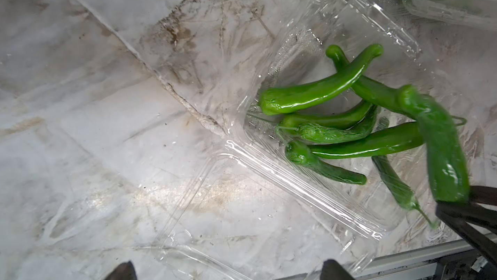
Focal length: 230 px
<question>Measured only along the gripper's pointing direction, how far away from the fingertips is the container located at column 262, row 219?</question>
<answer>130 millimeters more.</answer>
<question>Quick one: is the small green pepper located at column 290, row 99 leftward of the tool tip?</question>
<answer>no</answer>
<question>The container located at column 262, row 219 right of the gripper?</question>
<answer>yes</answer>
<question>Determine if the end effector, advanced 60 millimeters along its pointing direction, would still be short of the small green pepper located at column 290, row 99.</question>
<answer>yes</answer>
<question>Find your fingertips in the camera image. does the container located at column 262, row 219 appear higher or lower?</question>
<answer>The container located at column 262, row 219 is higher in the camera image.</answer>
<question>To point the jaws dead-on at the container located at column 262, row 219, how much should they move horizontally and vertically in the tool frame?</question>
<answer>Go 36 millimeters to the right and 102 millimeters down.</answer>
